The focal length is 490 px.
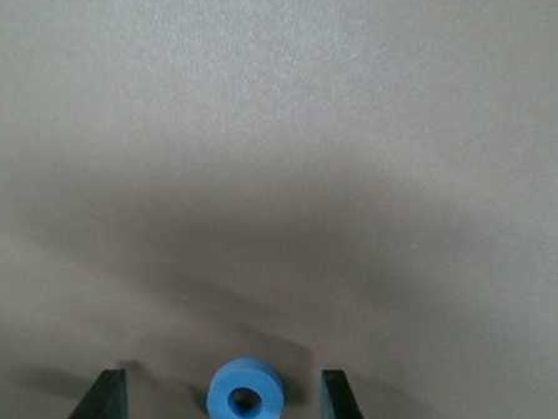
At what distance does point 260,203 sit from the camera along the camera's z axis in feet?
0.499

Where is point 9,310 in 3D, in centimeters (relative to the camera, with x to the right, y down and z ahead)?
(-9.0, 3.4, 15.6)

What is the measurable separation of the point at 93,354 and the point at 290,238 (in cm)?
7.7

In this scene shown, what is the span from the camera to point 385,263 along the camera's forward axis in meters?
0.157

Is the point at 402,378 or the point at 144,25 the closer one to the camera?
the point at 144,25

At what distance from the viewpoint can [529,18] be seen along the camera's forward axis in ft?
0.477

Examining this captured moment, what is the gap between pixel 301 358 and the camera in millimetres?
161

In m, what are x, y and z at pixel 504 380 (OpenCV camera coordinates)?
(0.075, 0.057, 0.165)

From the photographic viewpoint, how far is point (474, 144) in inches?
5.95

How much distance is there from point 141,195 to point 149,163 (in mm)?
11

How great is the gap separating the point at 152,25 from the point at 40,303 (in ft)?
0.315

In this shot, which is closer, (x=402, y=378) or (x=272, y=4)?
(x=272, y=4)

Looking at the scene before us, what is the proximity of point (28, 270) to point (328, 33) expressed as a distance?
121mm

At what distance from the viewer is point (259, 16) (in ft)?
0.468

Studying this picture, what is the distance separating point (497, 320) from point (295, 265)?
0.069 m

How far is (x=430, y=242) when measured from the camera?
156 millimetres

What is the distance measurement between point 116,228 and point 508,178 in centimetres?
12.4

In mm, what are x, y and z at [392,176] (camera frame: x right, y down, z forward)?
(35, -10, 152)

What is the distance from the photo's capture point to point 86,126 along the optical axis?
0.481 feet

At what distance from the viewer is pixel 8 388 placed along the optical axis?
0.525ft
